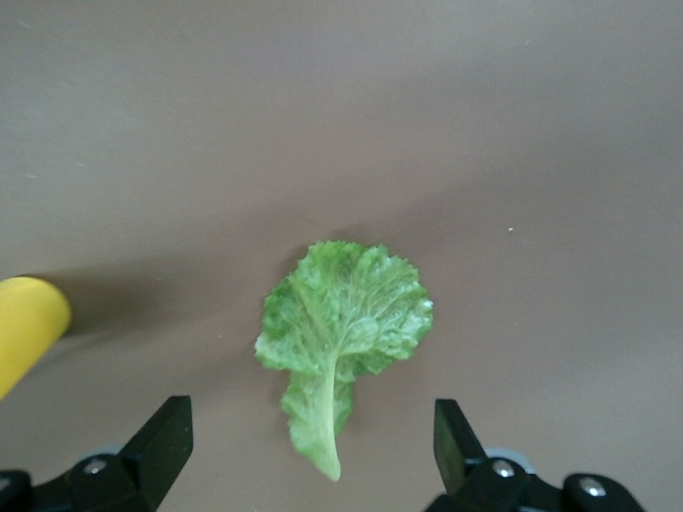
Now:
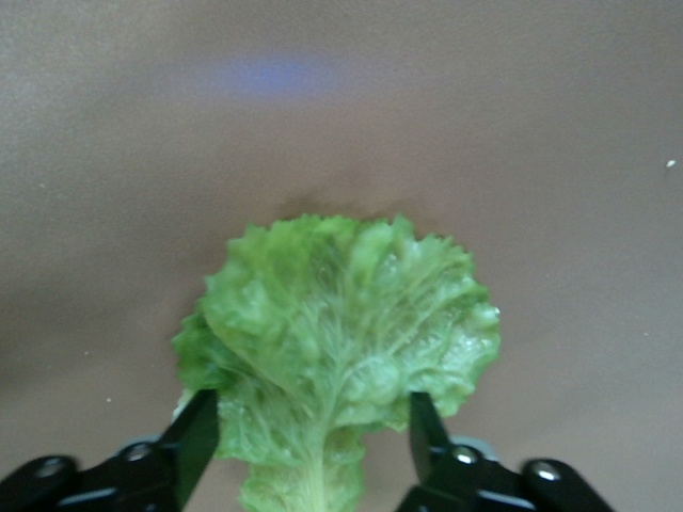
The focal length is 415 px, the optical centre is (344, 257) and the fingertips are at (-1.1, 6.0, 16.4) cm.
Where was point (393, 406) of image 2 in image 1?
[374, 346]
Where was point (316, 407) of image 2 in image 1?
[334, 340]
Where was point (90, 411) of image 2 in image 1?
[207, 342]
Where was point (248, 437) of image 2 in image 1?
[296, 357]
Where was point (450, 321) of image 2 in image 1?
[407, 307]
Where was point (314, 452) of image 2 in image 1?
[330, 367]
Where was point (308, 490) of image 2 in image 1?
[324, 392]
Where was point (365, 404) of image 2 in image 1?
[359, 341]
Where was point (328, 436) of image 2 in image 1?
[338, 361]
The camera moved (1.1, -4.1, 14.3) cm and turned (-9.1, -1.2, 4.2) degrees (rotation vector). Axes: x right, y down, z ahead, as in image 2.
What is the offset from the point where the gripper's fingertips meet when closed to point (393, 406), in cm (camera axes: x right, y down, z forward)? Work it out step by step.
Match in image 1: (374, 346)
Lens distortion: small
Corrected for the turn = (374, 346) rotated by (9.1, 1.2, -4.2) degrees = (386, 276)
Parallax in y = 276 - 406 = -130 px
Pixels from centre = 276 - 257 = 19 px
Depth = (focal length * move down - pixels from centre * move ahead) / parallax = (415 * (-4.1) - 19 * 14.3) / (-130) = (-1701.5 - 271.7) / (-130) = -1973.2 / (-130) = 15.2 cm
Right of the camera = (x - centre x) * depth / focal length = (393 - 344) * 15.2 / 415 = 1.8 cm
Down from the camera = (y - centre y) * depth / focal length = (406 - 257) * 15.2 / 415 = 5.5 cm
Offset = (right, down, depth) - fingertips = (1.8, 5.5, 15.2) - (-1.1, 6.0, 16.4) = (2.9, -0.5, -1.2) cm
Between the fingers? maybe
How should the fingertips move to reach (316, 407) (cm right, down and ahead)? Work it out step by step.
Match in image 1: (334, 340)
Lens distortion: small
Corrected for the turn = (334, 340) rotated by (9.1, 1.2, -4.2) degrees = (346, 273)
Parallax in y = 273 - 407 = -134 px
Pixels from centre = 273 - 257 = 16 px
Depth = (focal length * move down - pixels from centre * move ahead) / parallax = (415 * (-4.1) - 16 * 14.3) / (-134) = (-1701.5 - 228.8) / (-134) = -1930.3 / (-134) = 14.4 cm
Right of the camera = (x - centre x) * depth / focal length = (316 - 344) * 14.4 / 415 = -1.0 cm
Down from the camera = (y - centre y) * depth / focal length = (407 - 257) * 14.4 / 415 = 5.2 cm
Offset = (right, down, depth) - fingertips = (-1.0, 5.2, 14.4) - (-1.1, 6.0, 16.4) = (0.1, -0.8, -2.0) cm
Between the fingers? yes
